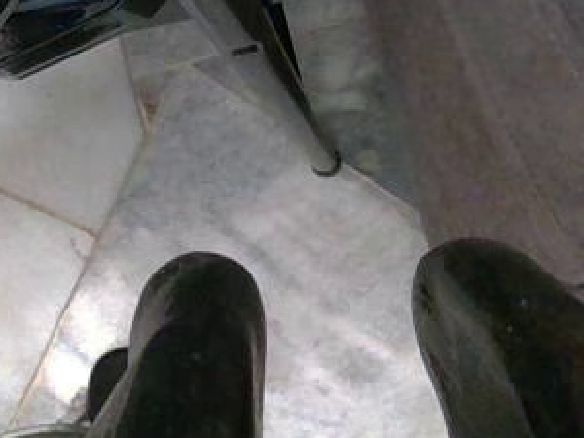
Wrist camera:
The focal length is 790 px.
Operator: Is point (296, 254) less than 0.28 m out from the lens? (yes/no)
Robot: no
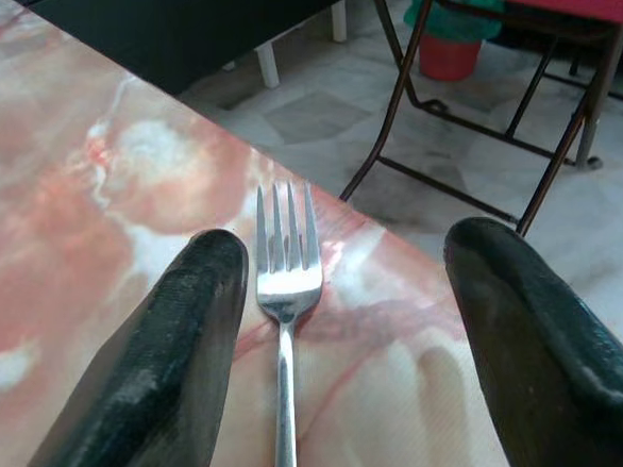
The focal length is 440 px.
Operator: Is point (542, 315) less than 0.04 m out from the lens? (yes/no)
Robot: no
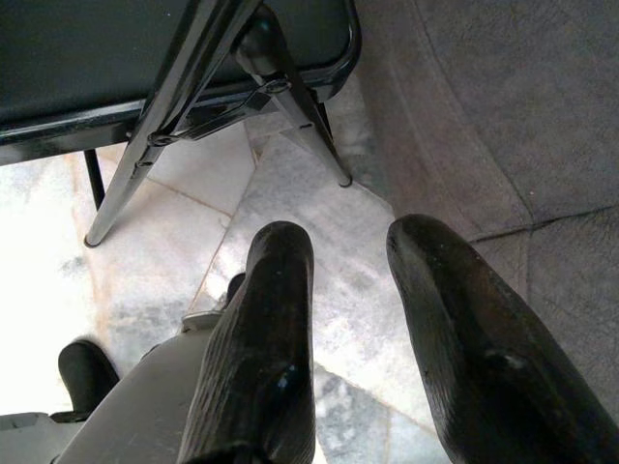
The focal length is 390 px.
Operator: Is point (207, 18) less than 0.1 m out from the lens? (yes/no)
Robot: no
